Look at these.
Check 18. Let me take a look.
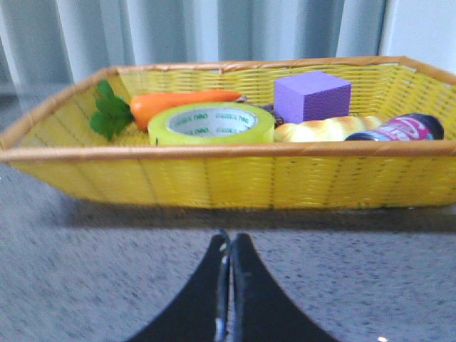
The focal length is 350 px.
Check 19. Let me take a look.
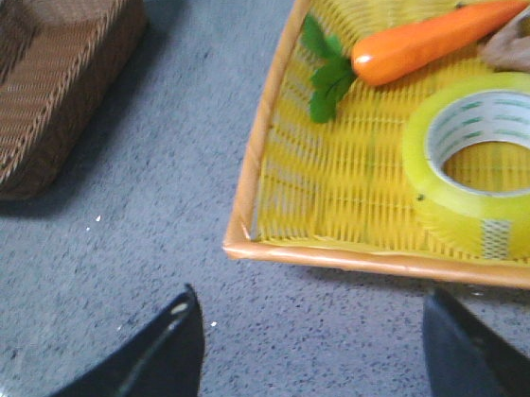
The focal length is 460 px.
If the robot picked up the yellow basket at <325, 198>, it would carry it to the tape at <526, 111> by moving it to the right in the frame.
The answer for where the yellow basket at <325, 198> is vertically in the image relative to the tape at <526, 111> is down.
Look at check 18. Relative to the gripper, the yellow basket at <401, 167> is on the right.
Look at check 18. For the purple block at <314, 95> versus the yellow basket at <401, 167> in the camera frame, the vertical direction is up.
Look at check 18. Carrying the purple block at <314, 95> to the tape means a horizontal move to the left in the frame.
